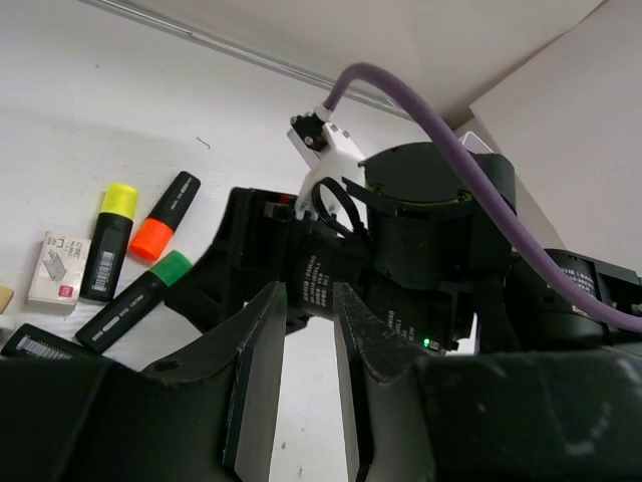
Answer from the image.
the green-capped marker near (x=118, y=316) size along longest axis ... 10.3 cm.
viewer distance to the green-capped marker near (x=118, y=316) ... 29.8 cm.
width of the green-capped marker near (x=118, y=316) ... 2.5 cm.
